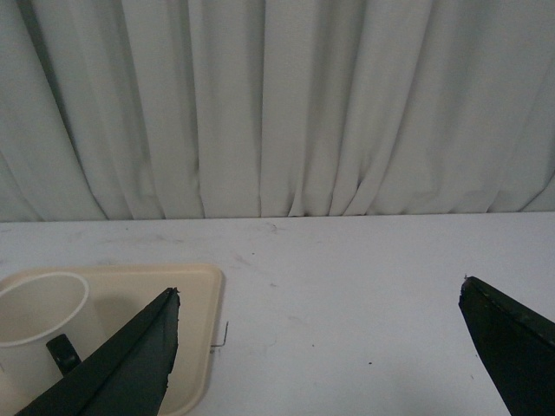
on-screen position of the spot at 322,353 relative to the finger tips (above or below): below
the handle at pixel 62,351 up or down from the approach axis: down
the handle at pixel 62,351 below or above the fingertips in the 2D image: below
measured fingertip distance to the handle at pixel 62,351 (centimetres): 27.7
